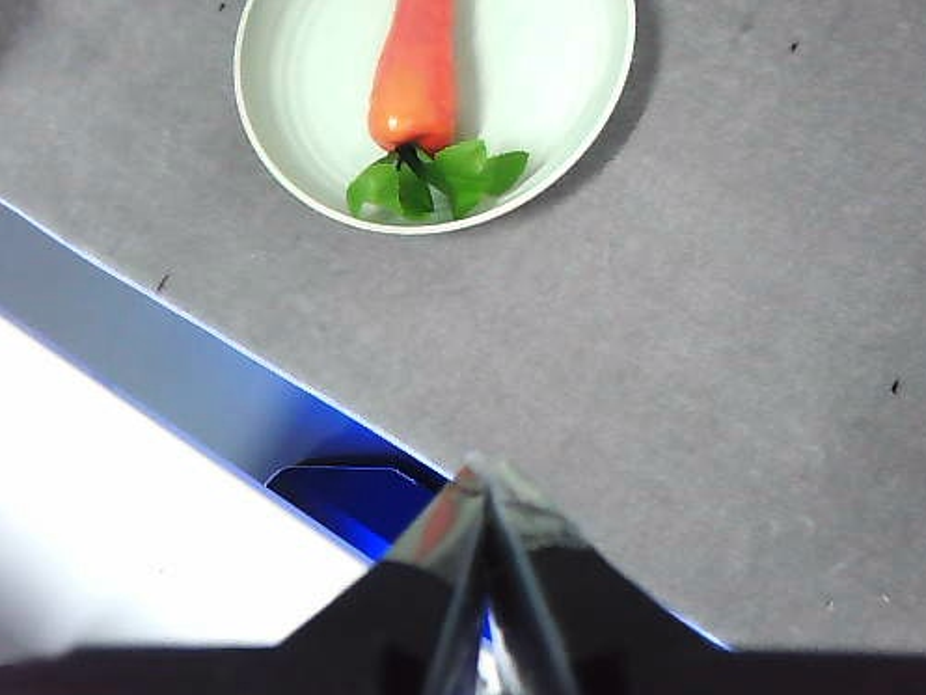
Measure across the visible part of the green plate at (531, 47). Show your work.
Real size ≈ 19.9 cm
Edge pixels: (235, 55), (632, 55)
Size in the image = 632 - 235 = 397 px
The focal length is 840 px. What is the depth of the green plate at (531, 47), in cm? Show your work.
Depth = focal length · real size / size in the image = 840 · 19.9 / 397 = 42.1 cm
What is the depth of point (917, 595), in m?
0.331
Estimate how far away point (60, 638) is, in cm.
38.6
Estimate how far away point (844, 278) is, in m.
0.365
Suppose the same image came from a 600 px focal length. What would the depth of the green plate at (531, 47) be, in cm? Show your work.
Depth = focal length · real size / size in the image = 600 · 19.9 / 397 = 30.1 cm
